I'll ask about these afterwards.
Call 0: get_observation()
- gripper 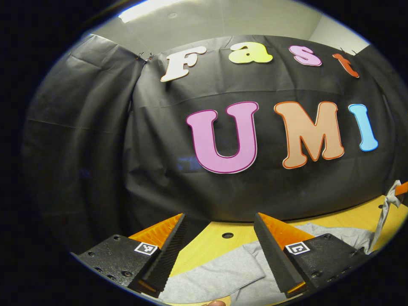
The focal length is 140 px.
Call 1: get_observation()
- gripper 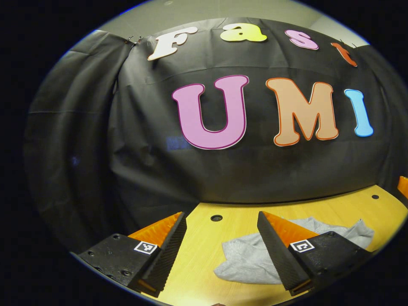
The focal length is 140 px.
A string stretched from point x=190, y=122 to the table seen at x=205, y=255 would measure 0.479 m.
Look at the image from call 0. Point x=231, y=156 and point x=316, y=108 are 0.475 m apart.
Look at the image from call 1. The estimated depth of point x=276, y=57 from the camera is 0.309 m.
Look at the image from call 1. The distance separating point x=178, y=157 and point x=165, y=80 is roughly 0.342 m.
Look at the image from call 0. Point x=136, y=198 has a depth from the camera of 0.634 m.
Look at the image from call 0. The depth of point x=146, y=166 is 0.654 m.
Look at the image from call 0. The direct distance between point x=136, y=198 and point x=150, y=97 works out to 0.636 m.
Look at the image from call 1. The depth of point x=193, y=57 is 0.393 m.
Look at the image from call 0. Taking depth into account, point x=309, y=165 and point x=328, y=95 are 0.427 m apart.
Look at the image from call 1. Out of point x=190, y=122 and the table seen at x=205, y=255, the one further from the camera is point x=190, y=122.
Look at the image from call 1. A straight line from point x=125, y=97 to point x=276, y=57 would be 0.621 m long.
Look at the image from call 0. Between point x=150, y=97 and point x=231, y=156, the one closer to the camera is point x=231, y=156.
